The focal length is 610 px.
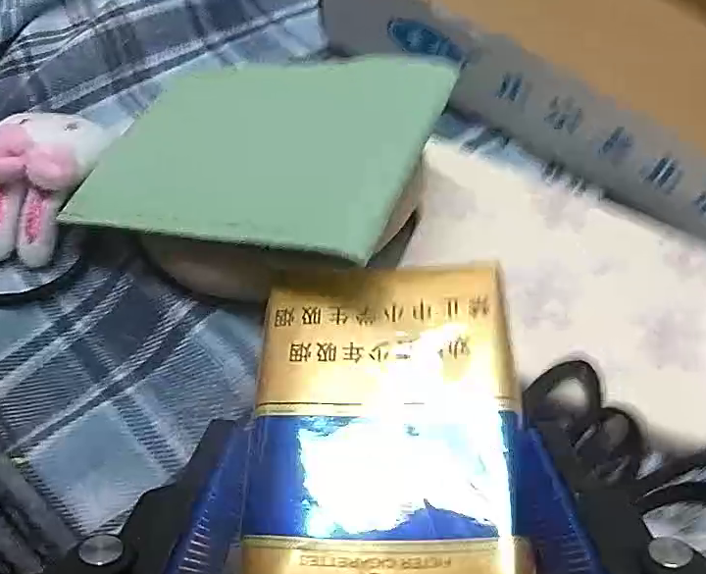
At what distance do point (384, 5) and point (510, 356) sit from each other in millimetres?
137

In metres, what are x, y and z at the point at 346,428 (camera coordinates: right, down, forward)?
(-0.001, 0.027, 0.112)

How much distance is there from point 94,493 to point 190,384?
0.04 metres

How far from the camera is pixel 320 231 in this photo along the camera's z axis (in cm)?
12.3

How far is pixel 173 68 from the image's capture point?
21.7cm

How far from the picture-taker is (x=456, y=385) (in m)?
0.11

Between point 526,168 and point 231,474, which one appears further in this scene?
point 526,168

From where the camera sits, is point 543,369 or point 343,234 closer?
point 343,234

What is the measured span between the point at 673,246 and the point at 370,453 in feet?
0.41

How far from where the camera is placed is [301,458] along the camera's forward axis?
109 millimetres

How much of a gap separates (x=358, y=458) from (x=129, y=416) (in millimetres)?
64

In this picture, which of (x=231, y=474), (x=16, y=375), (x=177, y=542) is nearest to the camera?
(x=177, y=542)

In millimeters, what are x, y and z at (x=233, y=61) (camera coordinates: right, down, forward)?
(-47, -88, 221)

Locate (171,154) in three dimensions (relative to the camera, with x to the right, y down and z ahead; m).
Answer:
(-0.049, -0.036, 0.156)

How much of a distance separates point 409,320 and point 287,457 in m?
0.04

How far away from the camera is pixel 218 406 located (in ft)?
0.47

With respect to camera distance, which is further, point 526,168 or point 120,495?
point 526,168

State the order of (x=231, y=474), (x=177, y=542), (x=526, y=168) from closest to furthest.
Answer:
(x=177, y=542)
(x=231, y=474)
(x=526, y=168)

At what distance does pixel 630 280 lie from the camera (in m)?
0.17

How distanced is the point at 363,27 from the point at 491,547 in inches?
7.08

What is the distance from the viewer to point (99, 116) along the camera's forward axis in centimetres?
19.7

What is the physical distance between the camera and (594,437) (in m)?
0.13

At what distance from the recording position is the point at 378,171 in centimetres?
13.0
